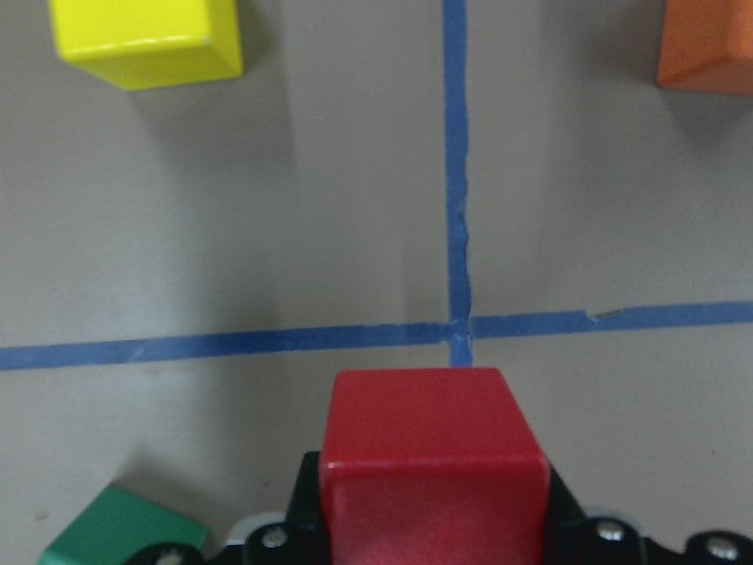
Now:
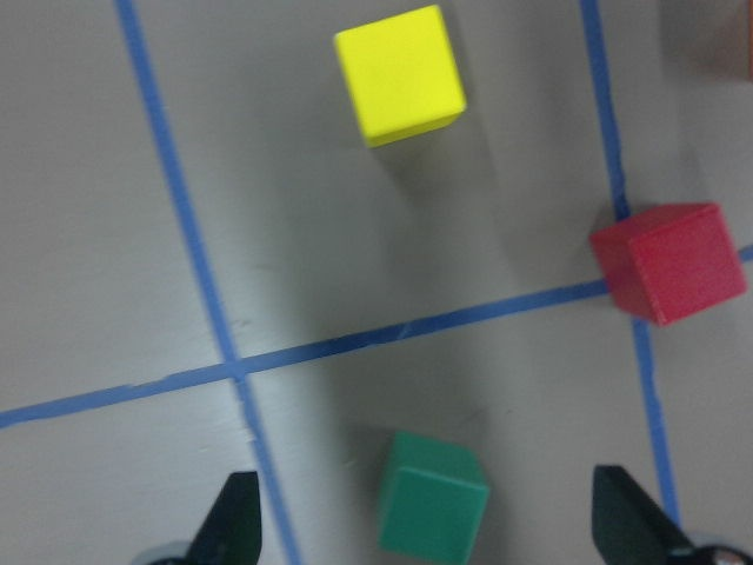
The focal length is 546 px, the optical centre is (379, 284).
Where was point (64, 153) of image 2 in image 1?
out of view
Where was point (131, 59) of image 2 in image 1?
out of view
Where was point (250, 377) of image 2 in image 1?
out of view
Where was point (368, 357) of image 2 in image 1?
[87, 378]
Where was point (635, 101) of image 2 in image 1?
[492, 94]
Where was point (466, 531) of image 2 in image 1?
out of view
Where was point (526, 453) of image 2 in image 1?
hidden
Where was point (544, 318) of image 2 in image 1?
[334, 365]
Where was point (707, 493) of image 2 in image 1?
out of view
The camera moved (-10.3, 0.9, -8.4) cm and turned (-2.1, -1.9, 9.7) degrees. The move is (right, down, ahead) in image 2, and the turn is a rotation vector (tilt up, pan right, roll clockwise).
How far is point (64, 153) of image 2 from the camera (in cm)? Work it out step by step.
Same point in image 1: out of view, so can't triangulate
Depth by eye ≈ 30.1 cm
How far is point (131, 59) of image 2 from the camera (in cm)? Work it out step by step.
Same point in image 1: out of view, so can't triangulate
Depth by eye ≈ 29.4 cm
